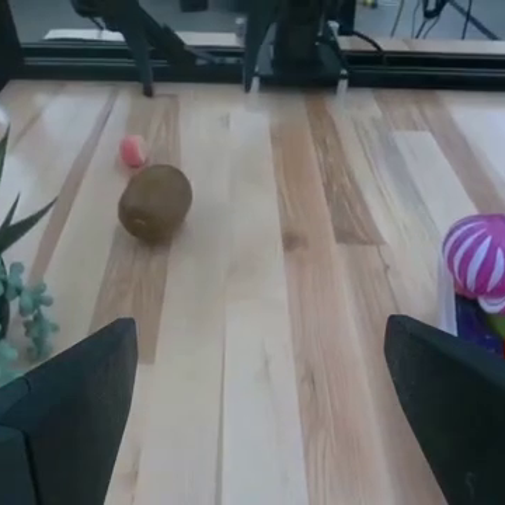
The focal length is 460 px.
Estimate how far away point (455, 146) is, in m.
0.474
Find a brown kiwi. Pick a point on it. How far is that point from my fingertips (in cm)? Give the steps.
Where the fingertips would meet: pixel (264, 333), depth ≈ 10.9 cm
Brown kiwi: pixel (156, 198), depth ≈ 33.7 cm
Ahead = object depth - fingertip depth = 33.7 - 10.9 = 22.8 cm
Right of the fingertips ≈ -5.7 cm
Down from the fingertips ≈ -6.1 cm
Distance = √(ahead² + right² + down²) = √(22.8² + (-5.7)² + (-6.1)²) = 24.3 cm
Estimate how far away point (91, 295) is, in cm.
32.0
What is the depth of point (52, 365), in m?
0.079
